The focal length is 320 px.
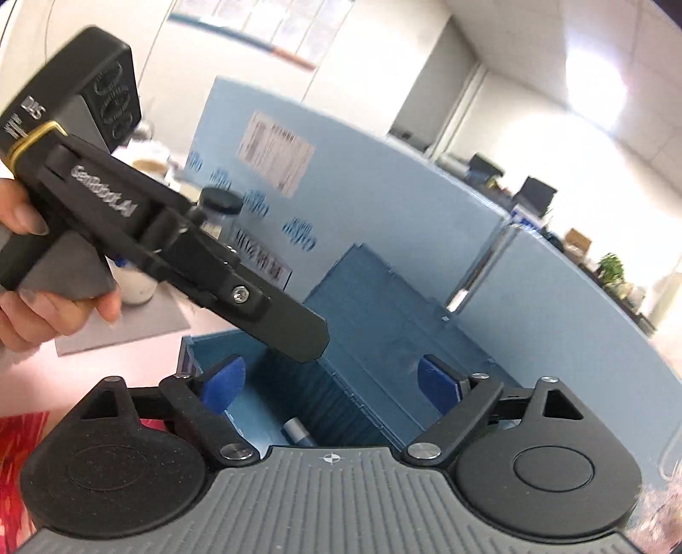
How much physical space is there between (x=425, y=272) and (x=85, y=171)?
0.923ft

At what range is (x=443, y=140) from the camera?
3467mm

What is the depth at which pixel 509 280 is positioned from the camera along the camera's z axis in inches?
9.06

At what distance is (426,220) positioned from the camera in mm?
288

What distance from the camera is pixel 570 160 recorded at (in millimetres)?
2631

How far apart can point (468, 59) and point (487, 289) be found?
13.070 feet

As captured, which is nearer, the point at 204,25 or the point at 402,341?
the point at 402,341

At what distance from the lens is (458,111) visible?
10.792ft

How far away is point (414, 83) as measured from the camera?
2.631 metres

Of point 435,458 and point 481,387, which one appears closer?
point 435,458

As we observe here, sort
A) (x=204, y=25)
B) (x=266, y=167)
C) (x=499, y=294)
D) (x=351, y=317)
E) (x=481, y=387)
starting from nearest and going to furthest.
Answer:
1. (x=481, y=387)
2. (x=499, y=294)
3. (x=351, y=317)
4. (x=266, y=167)
5. (x=204, y=25)

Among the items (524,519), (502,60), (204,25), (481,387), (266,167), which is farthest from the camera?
(502,60)

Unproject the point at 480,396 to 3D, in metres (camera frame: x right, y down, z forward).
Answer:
(0.043, 0.032, 0.078)

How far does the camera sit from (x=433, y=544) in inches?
1.31

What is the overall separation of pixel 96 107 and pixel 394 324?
259mm

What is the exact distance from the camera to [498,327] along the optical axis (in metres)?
0.239

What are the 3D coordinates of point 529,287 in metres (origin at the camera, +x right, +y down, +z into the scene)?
(0.161, 0.003, 0.221)

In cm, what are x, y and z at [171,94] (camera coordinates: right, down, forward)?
(-92.7, -111.1, 146.1)

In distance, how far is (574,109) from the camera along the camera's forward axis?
2391 mm

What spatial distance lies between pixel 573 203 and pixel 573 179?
0.912ft

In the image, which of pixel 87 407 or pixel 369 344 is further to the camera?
pixel 369 344

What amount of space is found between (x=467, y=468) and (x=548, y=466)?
0.017 meters

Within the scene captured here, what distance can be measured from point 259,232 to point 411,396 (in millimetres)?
287
